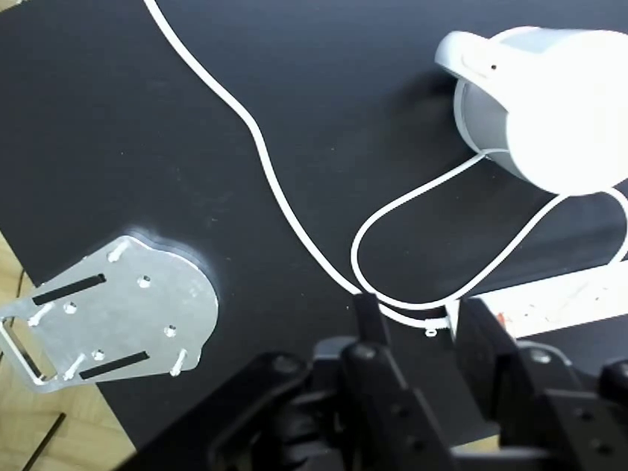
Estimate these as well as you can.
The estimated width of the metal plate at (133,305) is 16.5 cm.
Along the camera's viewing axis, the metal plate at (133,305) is 66.4 cm out.
